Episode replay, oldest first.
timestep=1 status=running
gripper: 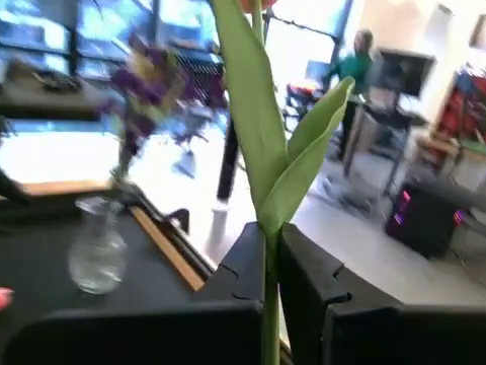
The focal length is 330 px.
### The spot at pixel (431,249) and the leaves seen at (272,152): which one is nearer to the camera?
leaves seen at (272,152)

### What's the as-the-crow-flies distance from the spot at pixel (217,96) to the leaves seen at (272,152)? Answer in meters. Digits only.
2.48

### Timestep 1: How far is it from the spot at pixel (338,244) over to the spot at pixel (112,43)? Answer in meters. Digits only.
2.74

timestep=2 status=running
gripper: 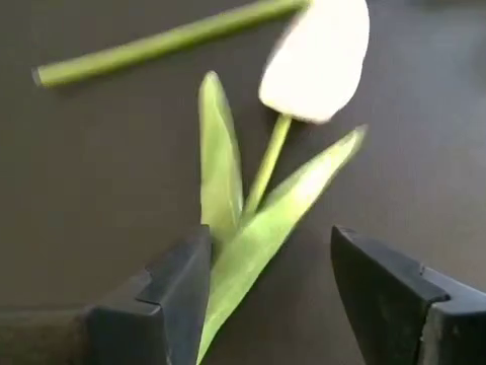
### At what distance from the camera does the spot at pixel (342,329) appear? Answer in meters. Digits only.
0.11

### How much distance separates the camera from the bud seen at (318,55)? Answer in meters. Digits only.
0.11

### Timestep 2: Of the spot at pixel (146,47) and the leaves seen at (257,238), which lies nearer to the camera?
leaves seen at (257,238)

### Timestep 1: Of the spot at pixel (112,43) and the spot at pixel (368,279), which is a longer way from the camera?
spot at pixel (112,43)

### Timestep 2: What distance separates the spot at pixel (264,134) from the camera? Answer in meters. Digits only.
0.13

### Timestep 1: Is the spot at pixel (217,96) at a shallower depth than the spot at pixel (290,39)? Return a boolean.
true

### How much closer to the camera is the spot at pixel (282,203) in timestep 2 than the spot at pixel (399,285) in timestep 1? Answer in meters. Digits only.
2.20

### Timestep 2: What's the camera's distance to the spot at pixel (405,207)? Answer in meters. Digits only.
0.12

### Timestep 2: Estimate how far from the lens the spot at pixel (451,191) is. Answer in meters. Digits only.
0.12

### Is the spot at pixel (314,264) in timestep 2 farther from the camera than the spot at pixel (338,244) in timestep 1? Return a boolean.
false

